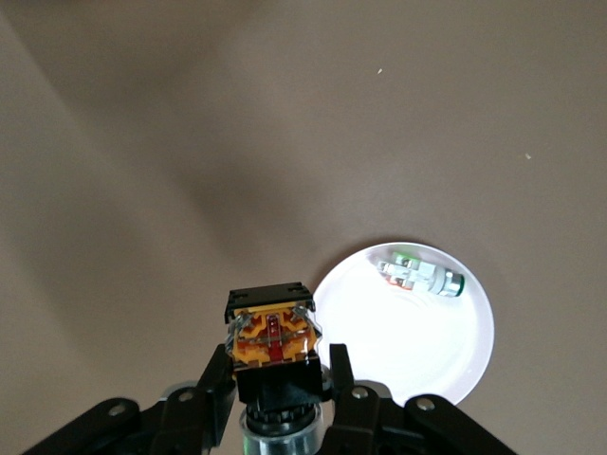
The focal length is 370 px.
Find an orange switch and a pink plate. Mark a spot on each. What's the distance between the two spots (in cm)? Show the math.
Orange switch: pixel (273, 334), depth: about 12.7 cm
Pink plate: pixel (417, 355), depth: about 37.1 cm
Offset in the image plane: about 15.5 cm
Depth offset = 37.1 - 12.7 = 24.4 cm
Distance = sqrt(offset in the image plane^2 + depth offset^2) = sqrt(15.5^2 + 24.4^2) = 28.9 cm
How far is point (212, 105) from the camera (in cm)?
36.4
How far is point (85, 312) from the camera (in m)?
0.389
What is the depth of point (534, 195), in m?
0.359
